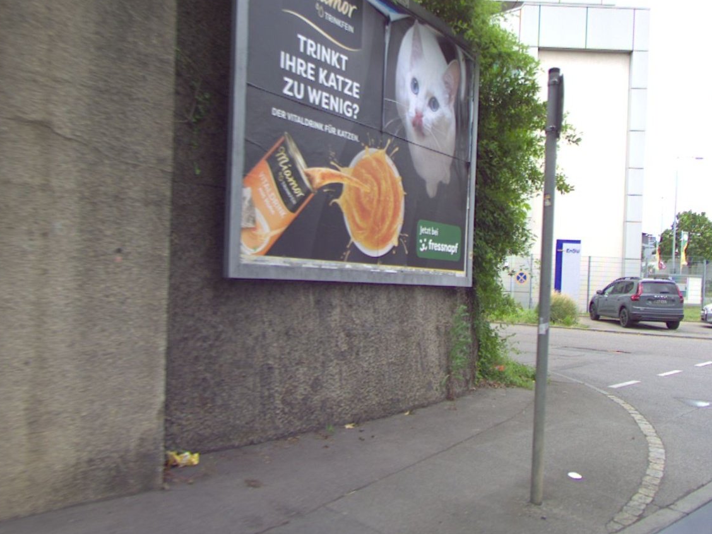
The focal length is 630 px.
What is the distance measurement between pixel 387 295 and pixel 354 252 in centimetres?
73

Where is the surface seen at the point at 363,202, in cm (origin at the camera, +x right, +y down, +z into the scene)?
(6, -59, 596)

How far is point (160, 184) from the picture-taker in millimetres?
4536

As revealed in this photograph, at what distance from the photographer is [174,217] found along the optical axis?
4596 millimetres

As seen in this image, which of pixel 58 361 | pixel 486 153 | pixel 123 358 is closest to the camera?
pixel 58 361

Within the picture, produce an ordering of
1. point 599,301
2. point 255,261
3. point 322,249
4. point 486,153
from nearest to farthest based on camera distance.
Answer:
point 255,261 < point 322,249 < point 486,153 < point 599,301

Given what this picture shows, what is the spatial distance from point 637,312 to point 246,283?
18.5 m

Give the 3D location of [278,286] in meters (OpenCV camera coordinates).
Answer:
(-0.66, 0.16, 5.23)

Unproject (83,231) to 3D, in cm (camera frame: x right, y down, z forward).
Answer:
(-153, -19, 346)

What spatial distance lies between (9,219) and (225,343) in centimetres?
199

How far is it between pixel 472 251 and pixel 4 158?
5.87 meters

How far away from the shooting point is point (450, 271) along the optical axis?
7.22m

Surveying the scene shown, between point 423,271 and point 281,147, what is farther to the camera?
point 423,271

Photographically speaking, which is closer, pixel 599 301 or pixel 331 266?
pixel 331 266

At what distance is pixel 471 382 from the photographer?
7.96 meters

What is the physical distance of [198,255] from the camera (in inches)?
185

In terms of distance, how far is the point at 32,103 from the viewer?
3255mm

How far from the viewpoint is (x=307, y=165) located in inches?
212

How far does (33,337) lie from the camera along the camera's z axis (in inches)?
128

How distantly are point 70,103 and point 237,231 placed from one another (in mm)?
1595

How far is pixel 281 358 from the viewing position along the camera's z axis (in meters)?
5.20

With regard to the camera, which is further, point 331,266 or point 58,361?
point 331,266

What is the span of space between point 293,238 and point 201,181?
0.89m
